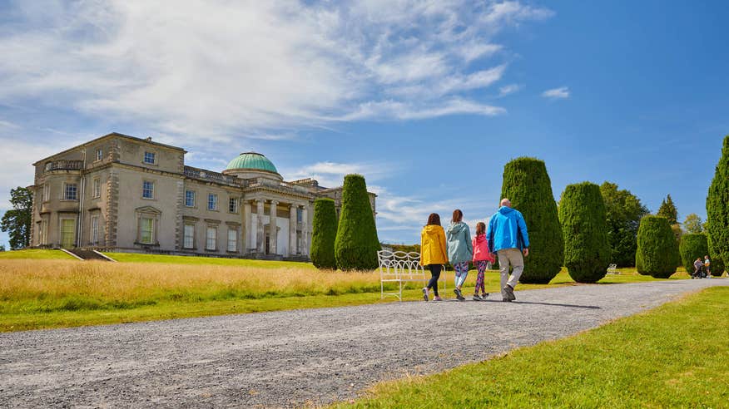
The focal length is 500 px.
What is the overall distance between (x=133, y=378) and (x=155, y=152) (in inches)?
1643

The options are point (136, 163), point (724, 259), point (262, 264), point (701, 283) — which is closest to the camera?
point (724, 259)

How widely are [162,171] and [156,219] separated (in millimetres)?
4086

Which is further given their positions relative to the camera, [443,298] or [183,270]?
[183,270]

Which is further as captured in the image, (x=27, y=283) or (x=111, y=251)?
(x=111, y=251)

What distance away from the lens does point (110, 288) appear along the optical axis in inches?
477

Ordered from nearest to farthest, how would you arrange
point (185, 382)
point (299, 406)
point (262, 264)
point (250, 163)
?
point (299, 406), point (185, 382), point (262, 264), point (250, 163)

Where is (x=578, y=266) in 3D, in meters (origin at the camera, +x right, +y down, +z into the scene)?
(9.53, 2.76, 22.22)

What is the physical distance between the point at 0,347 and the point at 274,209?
146 feet

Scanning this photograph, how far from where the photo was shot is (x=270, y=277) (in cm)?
1580

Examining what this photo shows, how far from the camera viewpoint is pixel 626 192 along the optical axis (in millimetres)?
58438

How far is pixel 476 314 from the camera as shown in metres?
8.25

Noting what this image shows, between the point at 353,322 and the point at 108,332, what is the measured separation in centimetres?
348

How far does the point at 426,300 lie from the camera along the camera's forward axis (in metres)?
11.1

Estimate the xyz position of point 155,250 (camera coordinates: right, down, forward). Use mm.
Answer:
(-17241, 3805, 41156)

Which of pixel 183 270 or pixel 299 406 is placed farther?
pixel 183 270

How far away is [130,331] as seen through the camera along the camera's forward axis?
7.18m

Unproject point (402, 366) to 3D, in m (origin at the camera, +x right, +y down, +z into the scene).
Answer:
(0.35, 1.50, 4.63)

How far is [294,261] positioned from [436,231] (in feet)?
122

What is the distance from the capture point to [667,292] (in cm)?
1444

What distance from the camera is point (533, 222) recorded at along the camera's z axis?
65.6 ft

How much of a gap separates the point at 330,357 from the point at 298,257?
45.3 m

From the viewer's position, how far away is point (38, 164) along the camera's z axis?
4766 centimetres
